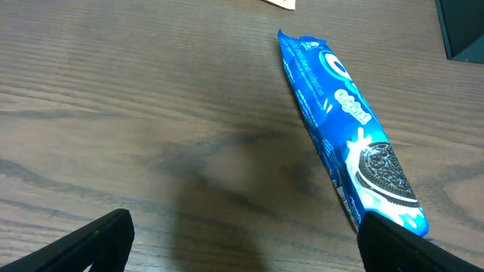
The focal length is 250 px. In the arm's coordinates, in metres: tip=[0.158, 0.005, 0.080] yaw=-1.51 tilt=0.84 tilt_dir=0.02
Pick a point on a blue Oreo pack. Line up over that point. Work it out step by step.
Blue Oreo pack: pixel (373, 189)
Going straight down, the gripper lands at: (236, 228)
Gap right in the picture ≈ 0.087 m
Gap up in the picture ≈ 0.023 m
Picture right, in the arm's axes = (cos(yaw), sin(yaw)) = (cos(-1.51), sin(-1.51)) = (0.061, -0.998)
Picture up, in the arm's axes = (-sin(yaw), cos(yaw)) = (0.998, 0.061)
Move = gap right × picture right + gap up × picture up = 0.087 × (0.061, -0.998) + 0.023 × (0.998, 0.061) = (0.028, -0.085) m
Target = tip + move = (0.158, 0.005) + (0.028, -0.085) = (0.186, -0.080) m
Length of the move = √(0.028² + (-0.085)²) = 0.089 m
Lined up before moving (within 0.02 m)? 0.089 ≥ 0.02, so no
